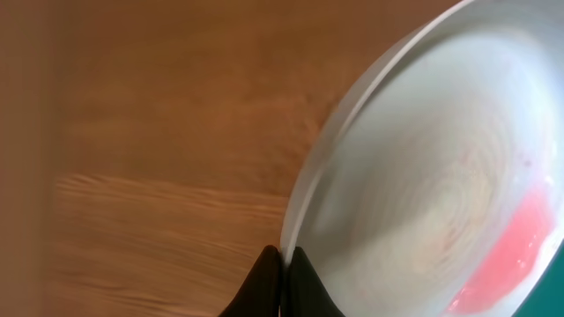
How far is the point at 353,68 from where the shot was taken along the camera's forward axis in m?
0.326

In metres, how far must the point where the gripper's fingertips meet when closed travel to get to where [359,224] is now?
0.036

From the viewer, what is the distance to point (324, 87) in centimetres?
33.8

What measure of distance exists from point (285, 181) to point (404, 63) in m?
0.257

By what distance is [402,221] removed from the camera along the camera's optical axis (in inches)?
4.65

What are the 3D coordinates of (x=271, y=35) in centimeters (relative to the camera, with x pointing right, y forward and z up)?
(-1.5, 37.4, 16.2)

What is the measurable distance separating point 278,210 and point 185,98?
21.9cm

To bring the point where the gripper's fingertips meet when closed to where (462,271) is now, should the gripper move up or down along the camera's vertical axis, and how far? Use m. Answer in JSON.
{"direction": "down", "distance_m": 0.020}

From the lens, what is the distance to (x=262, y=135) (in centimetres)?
36.6

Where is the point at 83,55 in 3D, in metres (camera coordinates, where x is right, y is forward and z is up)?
(-0.376, 0.532, 0.197)

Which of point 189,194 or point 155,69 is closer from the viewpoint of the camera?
point 189,194

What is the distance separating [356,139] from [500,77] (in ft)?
0.233

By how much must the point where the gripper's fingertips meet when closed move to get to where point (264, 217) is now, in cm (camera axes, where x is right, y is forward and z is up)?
(-2.2, 25.9, -3.9)

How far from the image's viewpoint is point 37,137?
491mm

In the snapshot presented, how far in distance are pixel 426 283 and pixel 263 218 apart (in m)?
0.243

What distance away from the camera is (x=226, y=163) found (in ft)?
1.261

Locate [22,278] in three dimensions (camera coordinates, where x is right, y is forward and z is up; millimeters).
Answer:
(-445, 484, -203)

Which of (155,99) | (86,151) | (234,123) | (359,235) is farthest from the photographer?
(86,151)

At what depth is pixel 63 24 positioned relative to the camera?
0.517 metres

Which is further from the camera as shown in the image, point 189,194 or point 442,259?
point 189,194

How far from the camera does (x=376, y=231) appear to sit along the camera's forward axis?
115 millimetres

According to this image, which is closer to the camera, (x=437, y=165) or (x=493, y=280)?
(x=437, y=165)

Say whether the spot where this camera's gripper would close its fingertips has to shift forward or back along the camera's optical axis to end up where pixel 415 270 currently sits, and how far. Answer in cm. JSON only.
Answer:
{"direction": "forward", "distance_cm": 3.1}

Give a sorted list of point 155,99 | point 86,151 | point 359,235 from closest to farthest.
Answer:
point 359,235
point 155,99
point 86,151

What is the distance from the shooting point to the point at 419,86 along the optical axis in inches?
4.22

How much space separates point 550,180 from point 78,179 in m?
0.616

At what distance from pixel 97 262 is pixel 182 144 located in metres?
0.257
